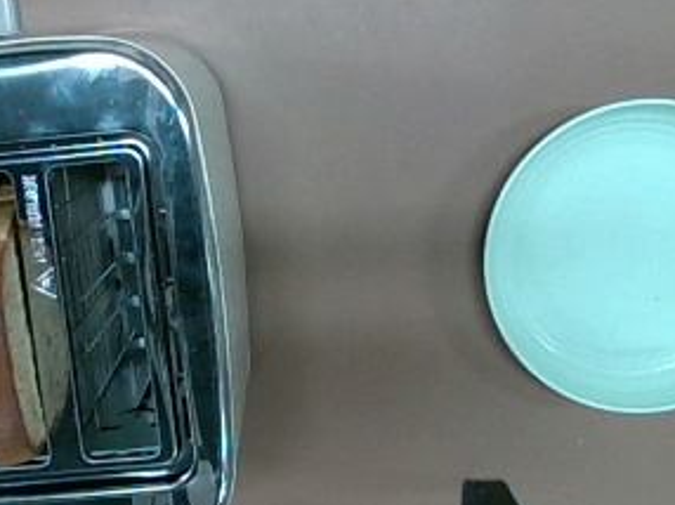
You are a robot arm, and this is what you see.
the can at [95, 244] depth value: Can not found
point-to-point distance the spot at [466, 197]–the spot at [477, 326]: 3.4 in
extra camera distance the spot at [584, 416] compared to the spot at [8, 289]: 10.1 in
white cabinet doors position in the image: White cabinet doors not visible
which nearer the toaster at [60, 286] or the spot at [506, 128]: The toaster at [60, 286]
